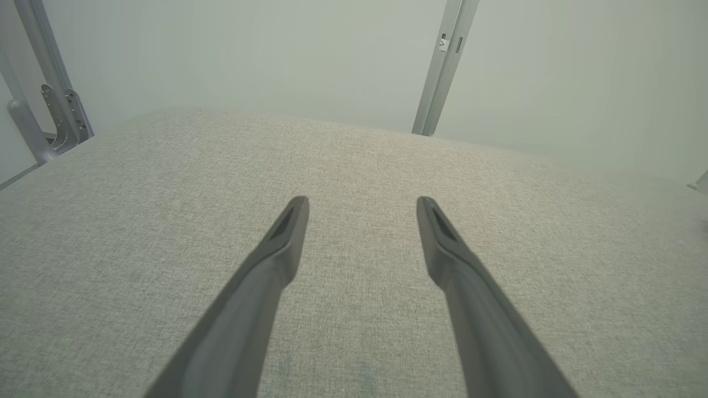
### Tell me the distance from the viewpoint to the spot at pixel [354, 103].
72.7 cm

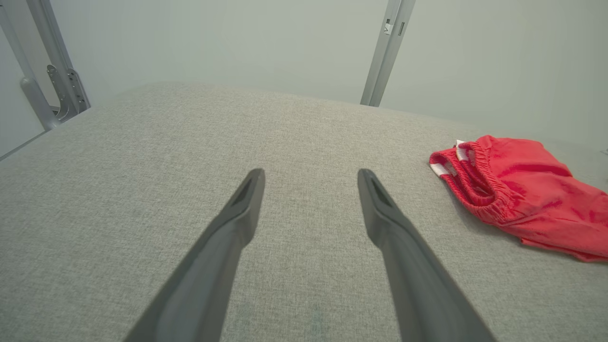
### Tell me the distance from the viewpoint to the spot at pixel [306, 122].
34.3 cm

